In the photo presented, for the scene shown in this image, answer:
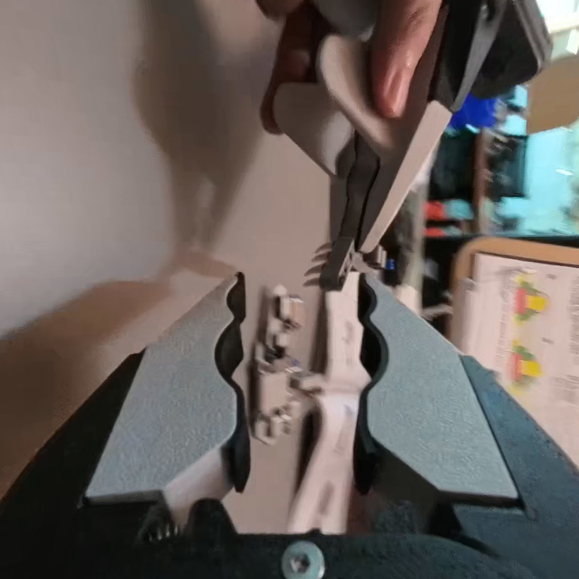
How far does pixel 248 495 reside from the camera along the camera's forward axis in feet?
0.75

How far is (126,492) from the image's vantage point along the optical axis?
0.06 metres

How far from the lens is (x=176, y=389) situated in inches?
3.20

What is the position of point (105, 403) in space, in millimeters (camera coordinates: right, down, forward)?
(-39, 25, 78)

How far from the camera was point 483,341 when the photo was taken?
467 millimetres

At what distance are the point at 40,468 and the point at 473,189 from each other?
80.02 inches

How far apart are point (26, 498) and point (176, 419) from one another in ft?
0.09

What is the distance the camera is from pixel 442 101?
0.485 ft

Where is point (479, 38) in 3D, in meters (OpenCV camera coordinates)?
(0.074, -0.096, 0.145)

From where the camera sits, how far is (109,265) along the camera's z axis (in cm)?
14.4

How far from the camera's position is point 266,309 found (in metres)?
0.24

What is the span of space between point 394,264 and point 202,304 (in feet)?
1.28

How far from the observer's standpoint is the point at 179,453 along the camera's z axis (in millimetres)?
67

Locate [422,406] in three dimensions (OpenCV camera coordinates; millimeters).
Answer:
(29, 25, 75)

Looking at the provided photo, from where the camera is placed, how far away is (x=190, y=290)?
0.18m

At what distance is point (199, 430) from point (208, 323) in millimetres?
36
